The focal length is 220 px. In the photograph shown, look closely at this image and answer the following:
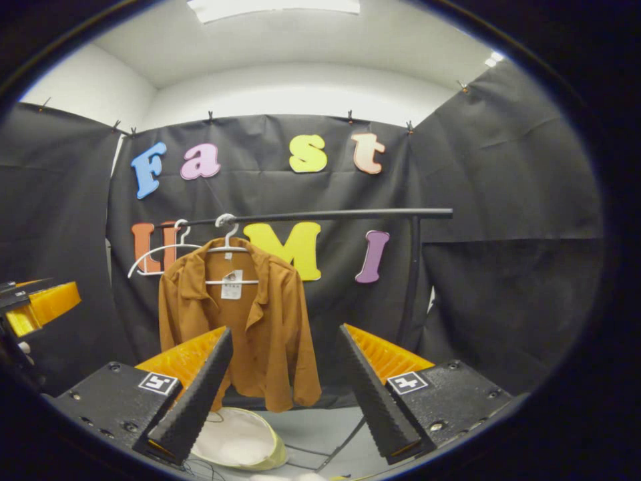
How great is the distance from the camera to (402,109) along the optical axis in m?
1.311

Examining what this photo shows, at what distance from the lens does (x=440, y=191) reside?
2.919 ft

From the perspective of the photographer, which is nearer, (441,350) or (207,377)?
(207,377)

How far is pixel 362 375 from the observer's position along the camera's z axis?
0.304 feet

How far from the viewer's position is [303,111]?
1.154 metres

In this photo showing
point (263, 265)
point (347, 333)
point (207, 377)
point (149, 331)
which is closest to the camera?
point (207, 377)

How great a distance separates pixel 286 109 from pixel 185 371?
1.488 m

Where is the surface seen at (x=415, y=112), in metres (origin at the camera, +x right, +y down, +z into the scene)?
(0.837, -1.166, 1.332)

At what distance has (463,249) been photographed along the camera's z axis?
0.769 m

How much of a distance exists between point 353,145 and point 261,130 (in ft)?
1.606

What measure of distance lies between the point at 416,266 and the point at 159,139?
131.9 centimetres

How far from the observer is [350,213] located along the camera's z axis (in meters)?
0.369

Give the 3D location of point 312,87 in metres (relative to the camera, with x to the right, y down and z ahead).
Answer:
(0.007, -1.329, 1.247)

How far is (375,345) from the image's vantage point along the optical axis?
0.118 meters

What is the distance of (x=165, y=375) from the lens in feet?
0.185

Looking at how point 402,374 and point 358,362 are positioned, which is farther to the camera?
point 358,362

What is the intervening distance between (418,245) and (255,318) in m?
0.412
